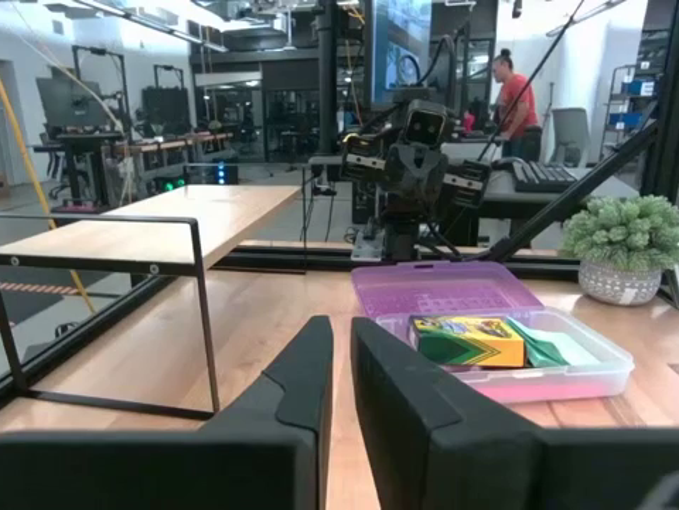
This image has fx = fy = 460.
<question>Please identify which of the surface at <207, 75> and the surface at <229, 267> is nearest the camera.</question>
<answer>The surface at <229, 267>.</answer>
<question>Where along the depth axis is the surface at <4, 438>, counting from the camera? Use m.</question>
<answer>About 0.033 metres.</answer>
<question>Between the surface at <497, 183> and the surface at <4, 438>, how far is it? Use m.</question>
<answer>About 1.276 metres.</answer>
<question>How far does the surface at <53, 115> lie from the point of view of this shot? Use m.</question>
<answer>About 3.462 metres.</answer>
<question>What's the depth of the surface at <28, 414> in this frame? Use m.</question>
<answer>About 0.379 metres.</answer>
<question>Looking at this photo, what's the depth of the surface at <464, 265>? Use m.</question>
<answer>About 0.678 metres.</answer>
<question>Give the depth of the surface at <497, 183> relative to the camera. Use m.</question>
<answer>About 1.218 metres.</answer>
